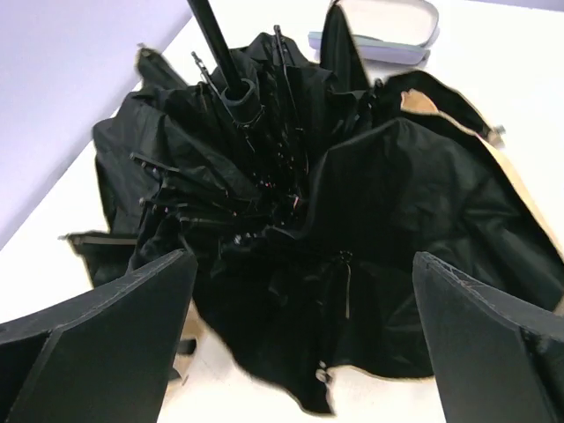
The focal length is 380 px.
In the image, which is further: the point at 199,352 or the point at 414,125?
the point at 199,352

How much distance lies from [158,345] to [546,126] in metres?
0.554

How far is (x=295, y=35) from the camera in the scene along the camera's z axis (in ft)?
2.172

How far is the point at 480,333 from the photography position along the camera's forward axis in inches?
3.26

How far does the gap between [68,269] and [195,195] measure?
1.173 ft

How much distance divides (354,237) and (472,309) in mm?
172

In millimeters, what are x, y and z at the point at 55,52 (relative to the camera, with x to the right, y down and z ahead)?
(-318, -225, 565)

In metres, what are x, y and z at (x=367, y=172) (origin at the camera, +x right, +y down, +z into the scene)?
(0.052, -0.024, 0.228)

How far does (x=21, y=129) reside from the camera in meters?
0.558

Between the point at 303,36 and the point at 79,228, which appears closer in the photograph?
the point at 79,228

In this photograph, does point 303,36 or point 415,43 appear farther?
point 303,36

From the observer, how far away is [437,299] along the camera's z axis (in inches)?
4.45

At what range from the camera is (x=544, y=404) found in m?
0.059

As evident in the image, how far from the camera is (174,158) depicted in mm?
284

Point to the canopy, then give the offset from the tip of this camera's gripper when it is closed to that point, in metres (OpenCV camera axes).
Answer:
(401, 202), offset (0.066, -0.024, 0.082)

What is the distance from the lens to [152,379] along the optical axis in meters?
0.115

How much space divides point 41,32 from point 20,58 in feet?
0.153

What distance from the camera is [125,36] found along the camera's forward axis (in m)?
0.651
